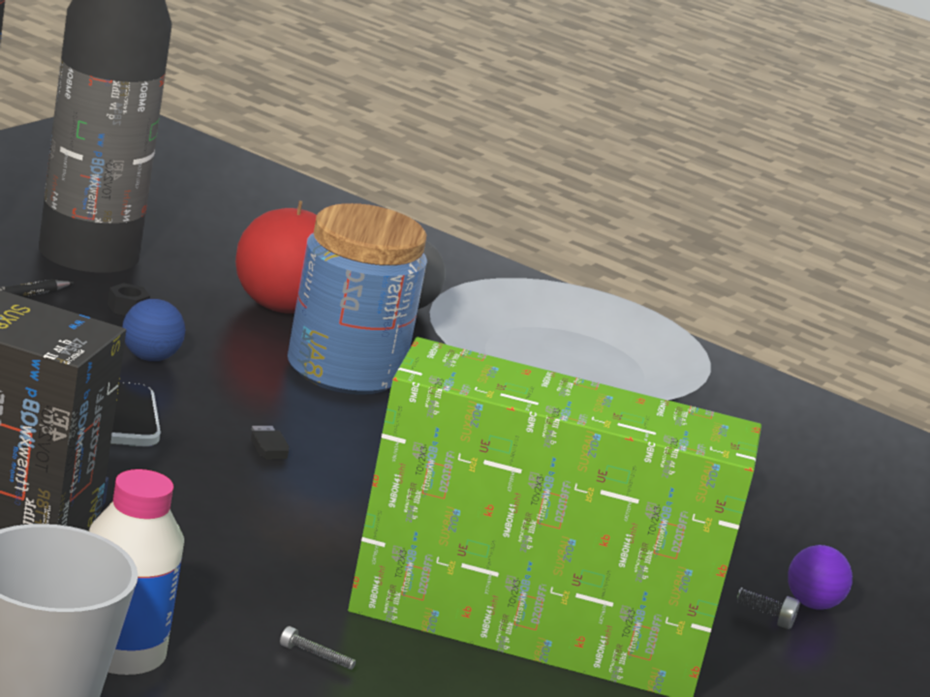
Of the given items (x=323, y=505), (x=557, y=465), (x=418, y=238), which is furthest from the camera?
(x=418, y=238)

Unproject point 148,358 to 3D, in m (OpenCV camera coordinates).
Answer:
(-0.216, 0.007, 1.558)

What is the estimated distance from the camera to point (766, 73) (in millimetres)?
4996

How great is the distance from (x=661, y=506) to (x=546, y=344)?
1.549ft

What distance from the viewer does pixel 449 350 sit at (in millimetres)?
1303

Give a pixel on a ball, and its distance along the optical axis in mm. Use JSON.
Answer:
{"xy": [820, 577], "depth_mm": 1403}

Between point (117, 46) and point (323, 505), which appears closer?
point (323, 505)

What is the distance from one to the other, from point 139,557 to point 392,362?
1.387 feet

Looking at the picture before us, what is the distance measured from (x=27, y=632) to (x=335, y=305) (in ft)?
1.625

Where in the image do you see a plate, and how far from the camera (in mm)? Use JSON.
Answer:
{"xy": [573, 334], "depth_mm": 1742}

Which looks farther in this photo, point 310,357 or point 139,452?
point 310,357

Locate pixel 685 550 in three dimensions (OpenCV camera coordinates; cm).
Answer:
(12.2, 11.2, 126.2)

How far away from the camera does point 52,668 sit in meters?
1.115

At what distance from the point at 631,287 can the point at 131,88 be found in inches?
83.21

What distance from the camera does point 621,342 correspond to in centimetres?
173.9

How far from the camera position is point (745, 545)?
1487 millimetres

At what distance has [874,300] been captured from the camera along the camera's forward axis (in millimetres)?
3837

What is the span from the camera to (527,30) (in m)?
4.948

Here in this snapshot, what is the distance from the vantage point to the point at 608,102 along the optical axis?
4.581 meters
